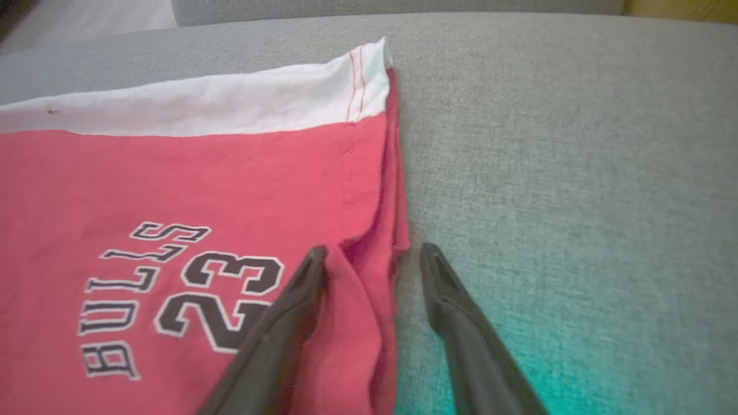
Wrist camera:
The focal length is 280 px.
What's the camera depth reading for point x=615, y=357? (in centimeters) Answer in JSON.
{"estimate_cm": 7.7}
how far past point x=543, y=252 is point x=283, y=34, depth-wise
(in centimeters) Answer in JSON.
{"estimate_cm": 9.4}
Could you estimate how far point x=593, y=365 is from the camera? (in centimeters) Answer in JSON.
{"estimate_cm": 7.8}
From the camera's point of view, is point x=568, y=83 more than 5.7 centimetres away? Answer in JSON.
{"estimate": true}
Based on this photo, what's the distance between point x=513, y=38 and point x=188, y=183? (in centimeters) Answer in JSON.
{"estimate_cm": 17.3}
Where along the depth axis is point x=188, y=183, counting from the camera? (in centimeters) Answer in JSON.
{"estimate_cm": 12.7}
